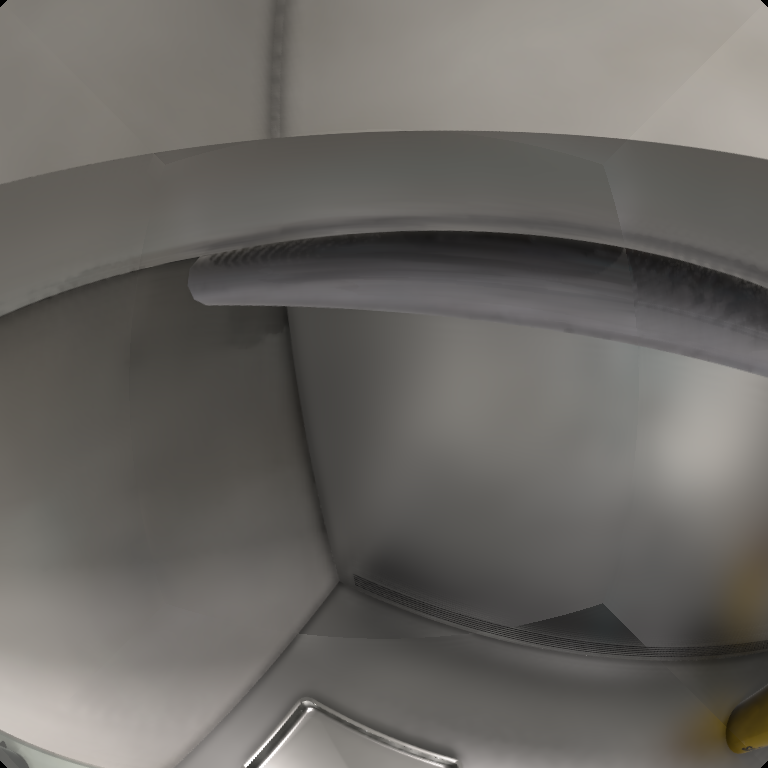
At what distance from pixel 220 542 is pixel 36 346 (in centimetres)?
26.6

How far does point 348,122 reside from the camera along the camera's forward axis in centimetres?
25.0

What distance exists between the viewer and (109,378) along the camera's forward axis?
178 millimetres

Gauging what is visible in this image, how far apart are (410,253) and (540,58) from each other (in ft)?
0.924

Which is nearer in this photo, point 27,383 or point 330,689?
point 27,383

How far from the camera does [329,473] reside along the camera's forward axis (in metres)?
0.420

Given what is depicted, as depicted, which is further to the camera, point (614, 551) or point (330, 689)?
point (330, 689)

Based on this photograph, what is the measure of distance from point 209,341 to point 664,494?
17.76 inches

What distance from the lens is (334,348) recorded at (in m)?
0.331

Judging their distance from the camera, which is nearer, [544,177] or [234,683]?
[544,177]

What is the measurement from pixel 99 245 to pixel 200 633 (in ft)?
1.406

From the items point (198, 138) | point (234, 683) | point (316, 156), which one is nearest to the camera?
point (316, 156)

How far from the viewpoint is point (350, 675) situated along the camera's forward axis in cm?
38.0

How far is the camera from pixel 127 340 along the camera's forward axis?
18.8 centimetres

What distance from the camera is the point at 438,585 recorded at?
42.0 centimetres

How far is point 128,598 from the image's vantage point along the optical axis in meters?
0.186

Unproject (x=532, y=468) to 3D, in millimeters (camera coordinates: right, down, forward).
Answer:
(140, 80, 278)

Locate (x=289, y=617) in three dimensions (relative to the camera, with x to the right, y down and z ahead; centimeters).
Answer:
(-15.6, 38.5, 42.3)

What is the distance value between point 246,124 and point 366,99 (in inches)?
5.23

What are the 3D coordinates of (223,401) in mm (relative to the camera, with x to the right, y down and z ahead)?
(-154, 17, 285)

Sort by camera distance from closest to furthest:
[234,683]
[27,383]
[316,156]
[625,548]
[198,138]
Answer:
1. [316,156]
2. [27,383]
3. [198,138]
4. [625,548]
5. [234,683]

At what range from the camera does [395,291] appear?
0.264 ft

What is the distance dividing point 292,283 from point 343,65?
0.327 metres
